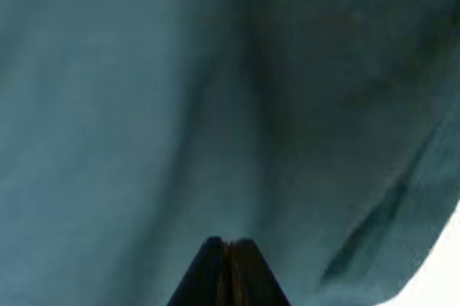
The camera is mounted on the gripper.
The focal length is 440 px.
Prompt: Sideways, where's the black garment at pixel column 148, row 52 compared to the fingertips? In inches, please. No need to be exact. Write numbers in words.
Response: Left one inch.

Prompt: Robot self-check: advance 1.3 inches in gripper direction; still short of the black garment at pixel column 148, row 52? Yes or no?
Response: Yes.

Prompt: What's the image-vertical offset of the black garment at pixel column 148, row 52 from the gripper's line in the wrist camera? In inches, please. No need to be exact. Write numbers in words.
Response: Up one inch.

